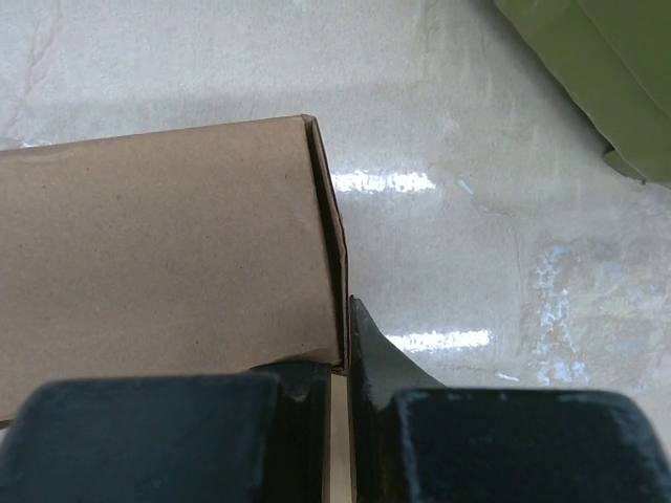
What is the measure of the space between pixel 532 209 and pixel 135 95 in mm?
192

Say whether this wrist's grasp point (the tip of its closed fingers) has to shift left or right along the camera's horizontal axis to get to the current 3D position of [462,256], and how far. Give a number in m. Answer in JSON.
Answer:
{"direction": "right", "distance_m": 0.060}

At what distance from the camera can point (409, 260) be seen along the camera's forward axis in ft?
0.655

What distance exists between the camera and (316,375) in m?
0.081

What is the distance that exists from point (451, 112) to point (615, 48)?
71 millimetres

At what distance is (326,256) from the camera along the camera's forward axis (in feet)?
0.299

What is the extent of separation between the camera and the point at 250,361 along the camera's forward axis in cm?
8.7

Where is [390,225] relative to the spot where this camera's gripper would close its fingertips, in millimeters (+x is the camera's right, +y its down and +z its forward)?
(24, -33, 48)

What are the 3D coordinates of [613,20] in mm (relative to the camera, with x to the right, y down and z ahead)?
(84, -74, 127)

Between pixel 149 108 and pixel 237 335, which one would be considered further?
pixel 149 108

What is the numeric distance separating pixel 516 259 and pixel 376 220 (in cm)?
7.3

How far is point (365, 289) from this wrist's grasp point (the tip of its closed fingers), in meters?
0.051

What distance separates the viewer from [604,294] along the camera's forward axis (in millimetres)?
210

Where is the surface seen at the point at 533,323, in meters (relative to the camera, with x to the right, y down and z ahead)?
(0.096, 0.033, 0.208)

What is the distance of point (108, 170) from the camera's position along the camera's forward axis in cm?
9.1

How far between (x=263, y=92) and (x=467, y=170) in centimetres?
10.2

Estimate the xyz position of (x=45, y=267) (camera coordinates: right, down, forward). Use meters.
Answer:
(-0.064, 0.002, 0.088)

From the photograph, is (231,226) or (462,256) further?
(462,256)

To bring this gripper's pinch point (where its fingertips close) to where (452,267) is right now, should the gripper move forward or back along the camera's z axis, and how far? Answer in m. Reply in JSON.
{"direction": "forward", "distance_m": 0.052}

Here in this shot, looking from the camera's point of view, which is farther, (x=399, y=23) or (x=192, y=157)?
(x=399, y=23)

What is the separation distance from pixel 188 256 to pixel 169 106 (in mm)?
124

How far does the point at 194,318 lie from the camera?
88 mm

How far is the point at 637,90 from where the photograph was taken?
140 mm

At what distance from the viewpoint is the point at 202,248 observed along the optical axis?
0.090 metres
